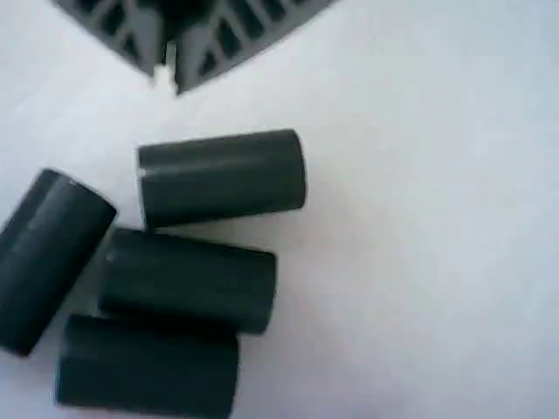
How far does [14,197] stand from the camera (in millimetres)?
210

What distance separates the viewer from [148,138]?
0.207 m

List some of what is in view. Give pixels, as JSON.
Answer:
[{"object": "dark sleeves", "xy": [223, 179]}]
